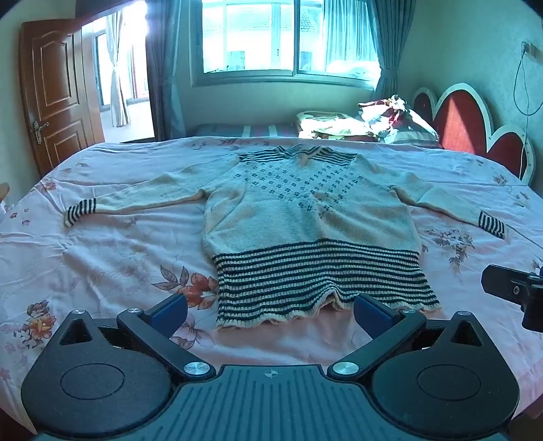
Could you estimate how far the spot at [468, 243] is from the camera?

about 38.8 centimetres

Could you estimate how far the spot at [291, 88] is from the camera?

about 191.9 centimetres

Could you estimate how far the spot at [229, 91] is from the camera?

about 190.2 centimetres

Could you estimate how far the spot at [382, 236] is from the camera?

about 39.5 centimetres

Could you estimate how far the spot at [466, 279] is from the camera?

about 32.1 centimetres

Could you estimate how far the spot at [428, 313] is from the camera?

about 27.6 centimetres

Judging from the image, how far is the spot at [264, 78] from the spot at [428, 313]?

about 215.7 centimetres

